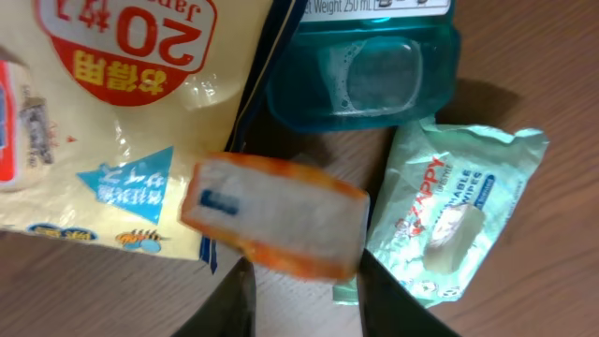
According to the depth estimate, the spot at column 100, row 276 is 163 mm from the camera.
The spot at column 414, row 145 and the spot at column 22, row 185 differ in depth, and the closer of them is the spot at column 22, row 185.
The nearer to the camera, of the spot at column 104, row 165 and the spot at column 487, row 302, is the spot at column 104, row 165.
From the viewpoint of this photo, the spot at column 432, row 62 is 110 mm away.
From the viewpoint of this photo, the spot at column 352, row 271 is 81 mm away.
